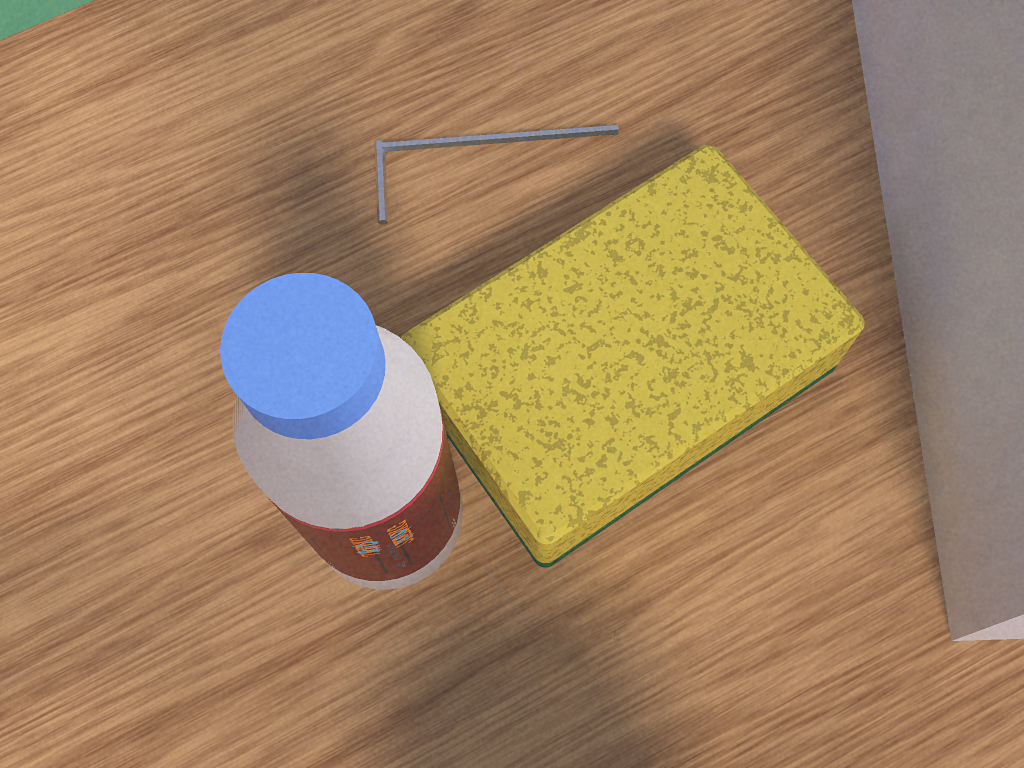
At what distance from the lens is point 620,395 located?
0.325 meters

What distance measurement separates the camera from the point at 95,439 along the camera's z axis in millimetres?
362

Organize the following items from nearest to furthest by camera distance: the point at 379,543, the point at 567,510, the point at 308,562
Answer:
the point at 379,543 < the point at 567,510 < the point at 308,562

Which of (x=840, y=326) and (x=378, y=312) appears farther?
(x=378, y=312)

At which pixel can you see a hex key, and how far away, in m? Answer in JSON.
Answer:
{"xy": [467, 141], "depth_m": 0.392}

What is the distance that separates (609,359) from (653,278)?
0.029 metres

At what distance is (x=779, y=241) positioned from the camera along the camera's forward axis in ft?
1.115

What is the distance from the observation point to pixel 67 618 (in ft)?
1.126

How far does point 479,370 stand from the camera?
32.8cm

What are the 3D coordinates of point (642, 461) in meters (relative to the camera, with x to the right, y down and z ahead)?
(0.036, 0.021, 0.318)

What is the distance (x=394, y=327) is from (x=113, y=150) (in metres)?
0.119

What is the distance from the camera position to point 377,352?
22.1 centimetres

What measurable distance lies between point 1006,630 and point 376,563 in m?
0.173

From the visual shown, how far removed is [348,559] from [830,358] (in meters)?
0.151

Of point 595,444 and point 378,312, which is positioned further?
point 378,312

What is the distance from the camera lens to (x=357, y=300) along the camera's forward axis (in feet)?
0.732

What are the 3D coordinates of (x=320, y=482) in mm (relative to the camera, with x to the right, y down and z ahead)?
(-40, 21, 243)

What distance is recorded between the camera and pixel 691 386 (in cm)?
32.5
